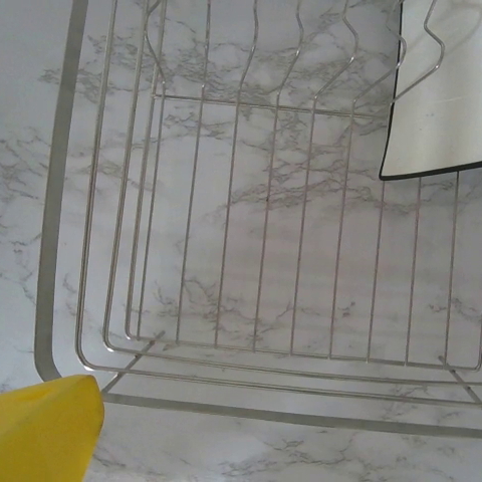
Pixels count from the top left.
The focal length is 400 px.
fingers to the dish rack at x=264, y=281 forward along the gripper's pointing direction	0.221 meters.
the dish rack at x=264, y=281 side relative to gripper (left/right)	Left.
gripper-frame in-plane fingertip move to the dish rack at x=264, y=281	0.028 meters left / 0.097 meters down.
